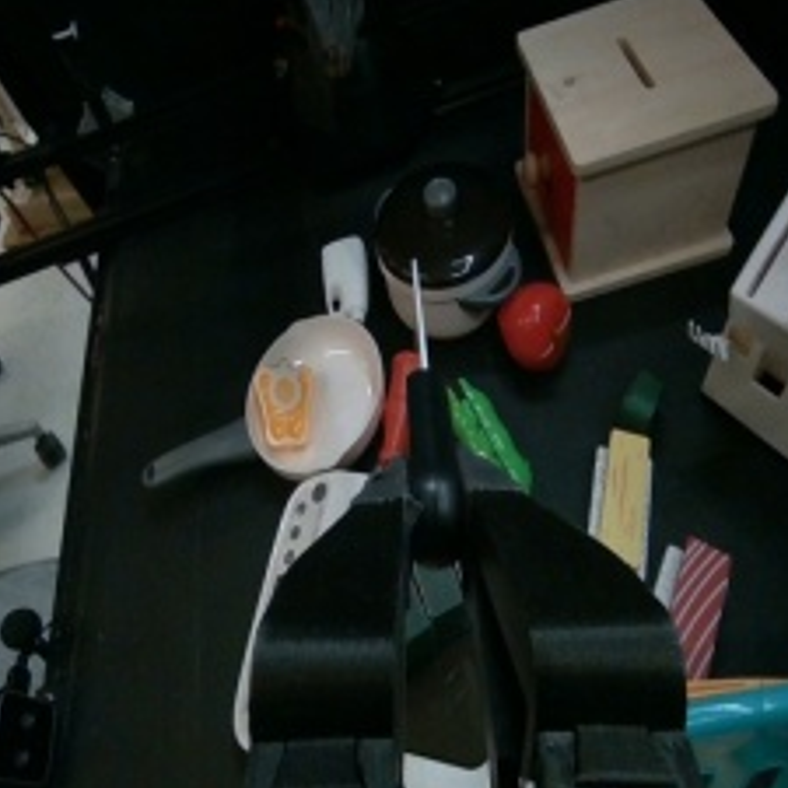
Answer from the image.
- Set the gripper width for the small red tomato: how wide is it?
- approx. 54 millimetres
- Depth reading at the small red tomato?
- approx. 427 millimetres
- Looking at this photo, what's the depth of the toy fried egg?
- approx. 458 millimetres
